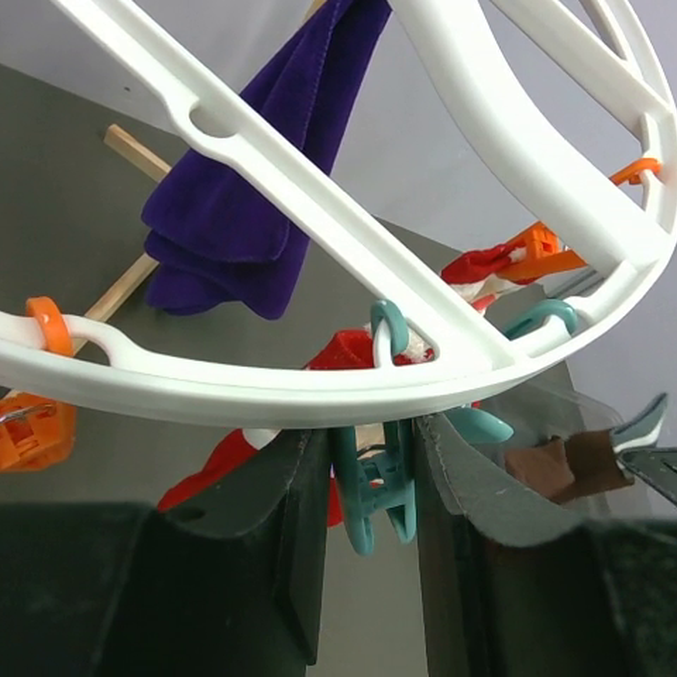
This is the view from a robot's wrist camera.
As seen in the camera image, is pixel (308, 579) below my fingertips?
Yes.
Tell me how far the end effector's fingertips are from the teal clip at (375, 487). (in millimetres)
23 mm in a straight line.
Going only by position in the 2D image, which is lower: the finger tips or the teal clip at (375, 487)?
The teal clip at (375, 487) is lower in the 2D image.
